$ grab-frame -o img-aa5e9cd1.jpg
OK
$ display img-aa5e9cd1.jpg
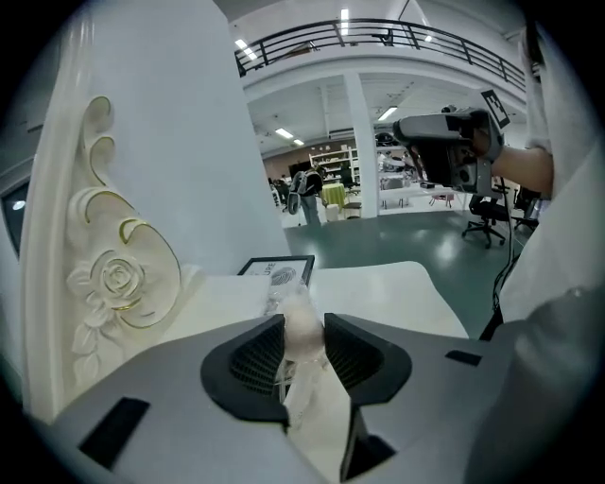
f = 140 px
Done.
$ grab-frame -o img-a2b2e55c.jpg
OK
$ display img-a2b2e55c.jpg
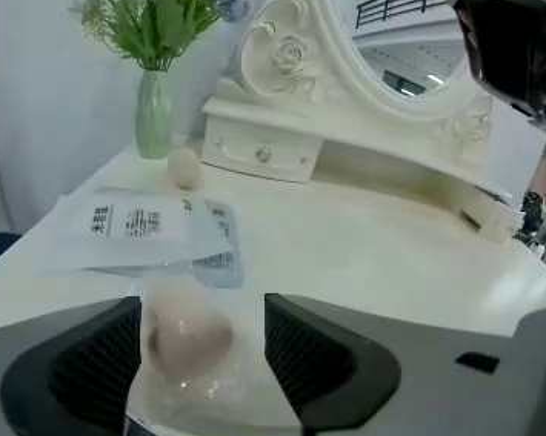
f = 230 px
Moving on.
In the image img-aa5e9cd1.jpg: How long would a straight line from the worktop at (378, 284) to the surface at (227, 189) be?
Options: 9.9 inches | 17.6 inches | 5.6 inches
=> 17.6 inches
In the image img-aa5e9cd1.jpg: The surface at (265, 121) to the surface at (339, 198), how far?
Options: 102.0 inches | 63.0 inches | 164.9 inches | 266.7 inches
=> 102.0 inches
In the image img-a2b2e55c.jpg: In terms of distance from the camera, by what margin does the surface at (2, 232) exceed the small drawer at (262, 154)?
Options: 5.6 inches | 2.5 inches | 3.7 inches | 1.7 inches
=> 3.7 inches
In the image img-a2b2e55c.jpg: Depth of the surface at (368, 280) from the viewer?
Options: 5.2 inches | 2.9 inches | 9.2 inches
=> 9.2 inches
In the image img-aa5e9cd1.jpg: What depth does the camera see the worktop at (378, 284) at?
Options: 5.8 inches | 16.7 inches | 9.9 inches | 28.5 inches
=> 9.9 inches
